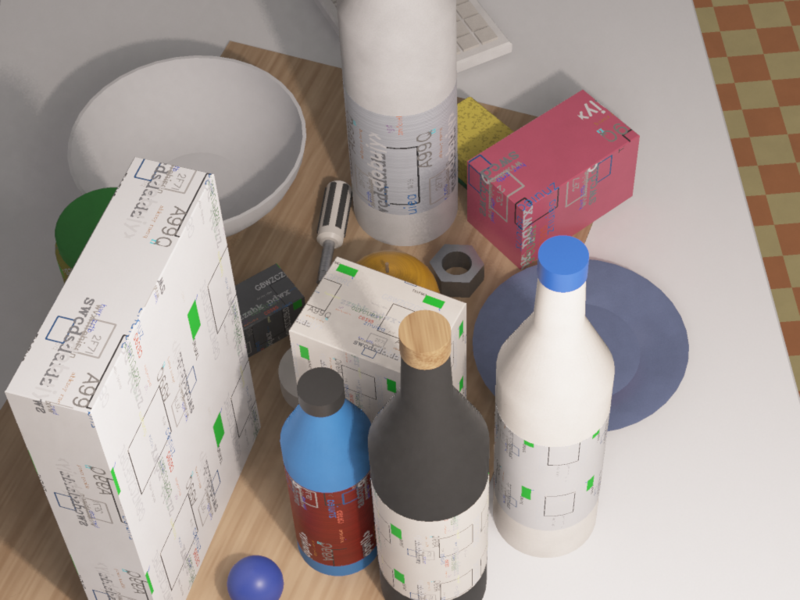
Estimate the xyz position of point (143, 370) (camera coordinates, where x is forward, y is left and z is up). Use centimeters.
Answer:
(97.5, 15.3, -4.2)

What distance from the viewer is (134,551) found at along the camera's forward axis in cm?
103.8

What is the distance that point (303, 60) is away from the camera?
1488 millimetres

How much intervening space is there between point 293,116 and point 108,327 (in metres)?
0.47

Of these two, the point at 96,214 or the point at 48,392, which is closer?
the point at 48,392

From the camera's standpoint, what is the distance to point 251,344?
4.192ft

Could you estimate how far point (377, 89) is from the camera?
1.21 metres

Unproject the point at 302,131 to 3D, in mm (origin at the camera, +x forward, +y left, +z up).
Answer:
(1348, 80, 139)

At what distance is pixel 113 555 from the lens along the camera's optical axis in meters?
1.05

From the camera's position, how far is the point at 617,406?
1.24 metres

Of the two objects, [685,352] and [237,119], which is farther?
[237,119]

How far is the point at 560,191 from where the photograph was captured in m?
1.29

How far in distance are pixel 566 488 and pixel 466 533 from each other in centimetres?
8.9

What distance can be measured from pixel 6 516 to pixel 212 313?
0.26 metres

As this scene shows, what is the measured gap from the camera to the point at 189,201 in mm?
1003

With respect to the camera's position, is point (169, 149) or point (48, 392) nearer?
point (48, 392)

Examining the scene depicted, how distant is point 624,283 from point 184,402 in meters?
0.41
